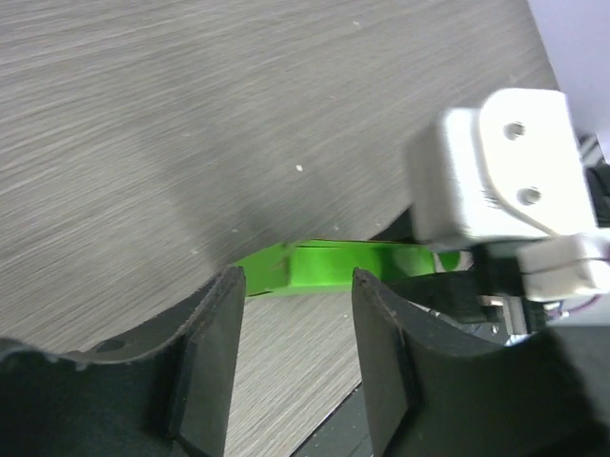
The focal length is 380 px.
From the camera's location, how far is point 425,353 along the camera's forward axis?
63 millimetres

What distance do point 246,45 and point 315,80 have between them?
0.222 ft

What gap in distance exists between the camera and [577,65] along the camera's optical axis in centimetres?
59.8

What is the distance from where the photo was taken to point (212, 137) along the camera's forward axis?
0.282 metres

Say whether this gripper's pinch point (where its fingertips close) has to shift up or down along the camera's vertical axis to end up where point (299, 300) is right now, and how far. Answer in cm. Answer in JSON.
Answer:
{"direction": "down", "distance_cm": 3.9}

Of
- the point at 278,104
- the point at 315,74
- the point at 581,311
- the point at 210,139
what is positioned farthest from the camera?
the point at 581,311

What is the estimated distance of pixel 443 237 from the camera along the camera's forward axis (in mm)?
110

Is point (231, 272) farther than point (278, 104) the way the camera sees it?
No

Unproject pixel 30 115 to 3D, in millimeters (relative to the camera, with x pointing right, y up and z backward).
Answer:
(-167, 70, -223)

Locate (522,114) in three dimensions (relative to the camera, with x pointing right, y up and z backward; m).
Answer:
(0.064, 0.034, -0.109)

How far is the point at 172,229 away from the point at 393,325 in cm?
20.8

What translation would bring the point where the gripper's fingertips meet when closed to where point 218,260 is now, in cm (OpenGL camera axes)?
(-6.1, -0.4, -12.6)

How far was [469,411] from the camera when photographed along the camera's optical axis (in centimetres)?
5.3

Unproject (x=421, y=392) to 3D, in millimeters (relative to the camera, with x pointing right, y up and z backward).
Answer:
(20, -28, -64)

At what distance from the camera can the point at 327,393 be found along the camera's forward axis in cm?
31.1

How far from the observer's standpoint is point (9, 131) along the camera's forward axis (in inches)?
8.55

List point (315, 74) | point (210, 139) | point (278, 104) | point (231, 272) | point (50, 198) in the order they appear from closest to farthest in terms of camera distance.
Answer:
1. point (231, 272)
2. point (50, 198)
3. point (210, 139)
4. point (278, 104)
5. point (315, 74)

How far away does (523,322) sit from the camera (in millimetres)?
148

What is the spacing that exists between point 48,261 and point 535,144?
0.251m

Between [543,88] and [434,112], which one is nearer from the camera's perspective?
[434,112]

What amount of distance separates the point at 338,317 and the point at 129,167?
0.665ft

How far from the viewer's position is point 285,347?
295 mm

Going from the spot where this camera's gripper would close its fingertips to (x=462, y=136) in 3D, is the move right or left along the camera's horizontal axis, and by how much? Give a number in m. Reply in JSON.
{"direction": "right", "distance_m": 0.049}

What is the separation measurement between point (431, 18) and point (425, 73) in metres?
0.075

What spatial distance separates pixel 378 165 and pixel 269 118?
0.397 feet

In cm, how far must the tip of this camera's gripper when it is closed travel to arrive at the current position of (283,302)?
15.5
